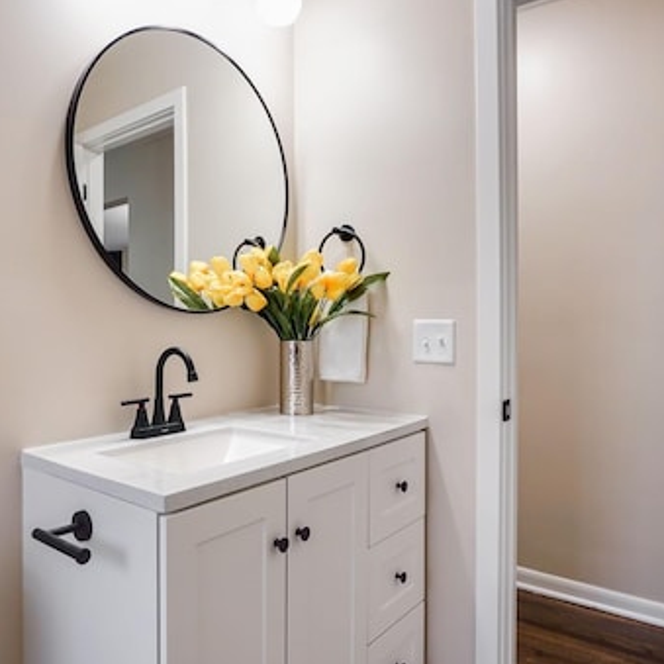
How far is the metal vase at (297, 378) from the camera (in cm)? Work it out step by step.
Edges: (297, 340), (297, 416)
True size: about 21.4 cm
Size in the image = 416 - 340 = 76 px
Focal length: about 610 px
Depth = focal length * true size / size in the image = 610 * 21.4 / 76 = 171.8 cm
